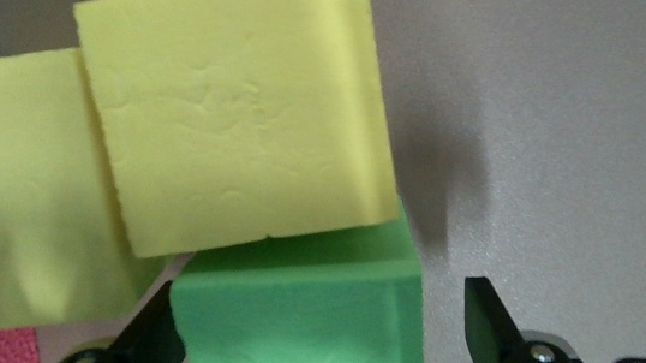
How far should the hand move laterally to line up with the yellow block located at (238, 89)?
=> 0.016 meters left
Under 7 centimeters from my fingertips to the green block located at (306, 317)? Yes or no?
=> yes
